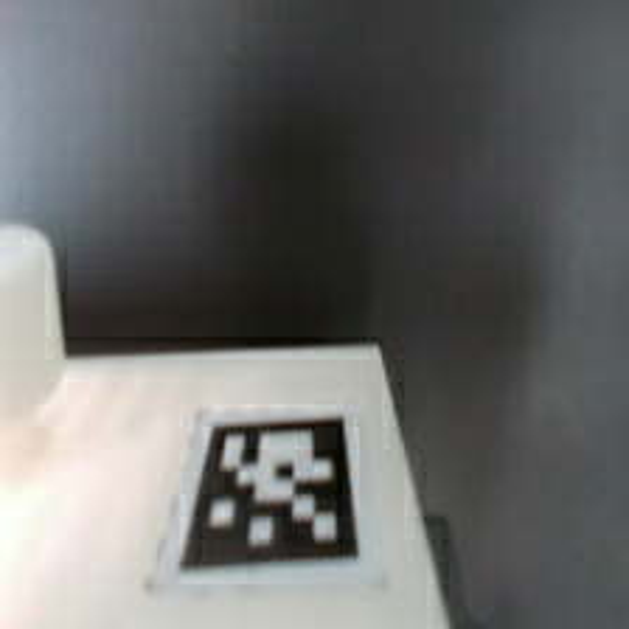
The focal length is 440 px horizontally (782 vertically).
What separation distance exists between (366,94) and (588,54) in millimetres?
48

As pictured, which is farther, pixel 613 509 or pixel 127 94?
pixel 613 509

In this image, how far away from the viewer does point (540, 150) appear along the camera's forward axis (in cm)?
9.7

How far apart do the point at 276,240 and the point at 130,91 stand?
3.4 centimetres

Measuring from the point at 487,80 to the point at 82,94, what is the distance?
0.274 ft

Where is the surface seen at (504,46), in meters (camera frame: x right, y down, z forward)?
(0.039, -0.031, 0.094)

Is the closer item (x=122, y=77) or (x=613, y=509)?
(x=122, y=77)

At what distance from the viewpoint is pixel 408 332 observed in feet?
0.335

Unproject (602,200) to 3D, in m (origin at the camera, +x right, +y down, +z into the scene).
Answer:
(0.064, -0.014, 0.100)

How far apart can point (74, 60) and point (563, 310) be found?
11.0 cm

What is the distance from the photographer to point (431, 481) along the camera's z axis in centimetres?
10.8

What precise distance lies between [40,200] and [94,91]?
0.018m

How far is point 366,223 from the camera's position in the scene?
9.8cm

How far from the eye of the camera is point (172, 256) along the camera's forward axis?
0.096 m

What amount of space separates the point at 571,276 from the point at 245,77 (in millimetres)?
77

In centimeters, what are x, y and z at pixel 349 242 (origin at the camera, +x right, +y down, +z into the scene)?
(0.7, -0.8, 9.8)

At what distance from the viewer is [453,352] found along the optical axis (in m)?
0.103

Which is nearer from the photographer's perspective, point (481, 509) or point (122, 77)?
point (122, 77)

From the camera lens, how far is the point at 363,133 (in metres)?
0.095

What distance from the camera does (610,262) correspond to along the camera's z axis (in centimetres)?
10.2

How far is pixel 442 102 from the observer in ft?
0.311
